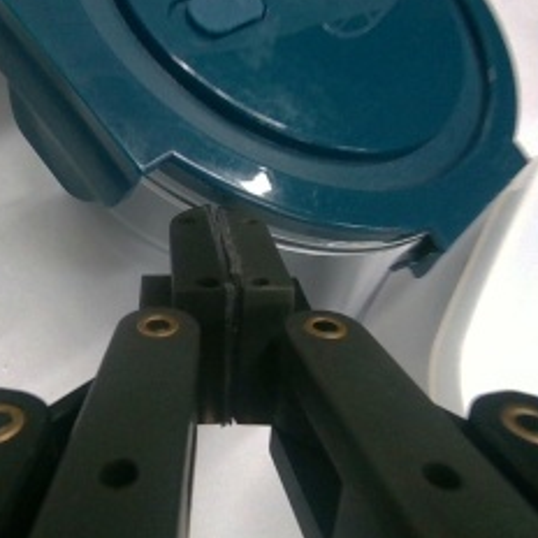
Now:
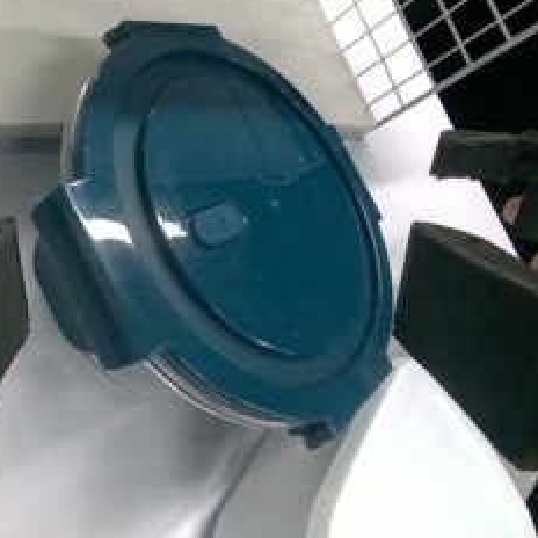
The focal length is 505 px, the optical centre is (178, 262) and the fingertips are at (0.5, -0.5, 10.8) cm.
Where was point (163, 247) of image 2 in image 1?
[147, 41]
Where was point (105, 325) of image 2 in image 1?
[90, 150]
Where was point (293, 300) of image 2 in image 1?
[355, 87]
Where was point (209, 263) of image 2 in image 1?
[219, 53]
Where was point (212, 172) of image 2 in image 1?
out of view
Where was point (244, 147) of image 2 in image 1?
out of view
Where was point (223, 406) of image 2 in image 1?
[276, 228]
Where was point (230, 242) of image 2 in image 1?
[247, 25]
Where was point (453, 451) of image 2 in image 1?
out of view
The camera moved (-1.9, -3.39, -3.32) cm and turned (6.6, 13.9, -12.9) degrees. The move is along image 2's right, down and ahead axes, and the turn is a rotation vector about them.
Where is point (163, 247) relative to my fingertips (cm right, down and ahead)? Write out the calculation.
In image 1: (147, 41)
Lens distortion: small
Corrected for the turn = (147, 41) rotated by (-6.6, -13.9, 12.9) degrees = (69, 86)
Parallax in y = 86 - 247 = -161 px
Pixels from centre = 86 - 262 = -176 px
Depth = (focal length * move down - pixels from centre * move ahead) / parallax = (505 * (-3.39) - (-176) * (-3.32)) / (-161) = (-1711.95 - 584.32) / (-161) = -2296.27 / (-161) = 14.3 cm
Right of the camera = (x - centre x) * depth / focal length = (163 - 178) * 14.3 / 505 = -0.4 cm
Down from the camera = (y - centre y) * depth / focal length = (247 - 262) * 14.3 / 505 = -0.4 cm
Offset = (right, down, depth) - fingertips = (-0.4, -0.4, 14.3) - (0.5, -0.5, 10.8) = (-0.9, 0.1, 3.5) cm
Between the fingers? no
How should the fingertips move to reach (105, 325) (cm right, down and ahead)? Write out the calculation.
In image 1: (90, 150)
Lens distortion: small
Corrected for the turn = (90, 150) rotated by (-6.6, -13.9, 12.9) degrees = (-17, 172)
Parallax in y = 172 - 325 = -153 px
Pixels from centre = 172 - 262 = -90 px
Depth = (focal length * move down - pixels from centre * move ahead) / parallax = (505 * (-3.39) - (-90) * (-3.32)) / (-153) = (-1711.95 - 298.8) / (-153) = -2010.75 / (-153) = 13.1 cm
Right of the camera = (x - centre x) * depth / focal length = (105 - 178) * 13.1 / 505 = -1.9 cm
Down from the camera = (y - centre y) * depth / focal length = (325 - 262) * 13.1 / 505 = 1.6 cm
Offset = (right, down, depth) - fingertips = (-1.9, 1.6, 13.1) - (0.5, -0.5, 10.8) = (-2.4, 2.1, 2.3) cm
Between the fingers? no
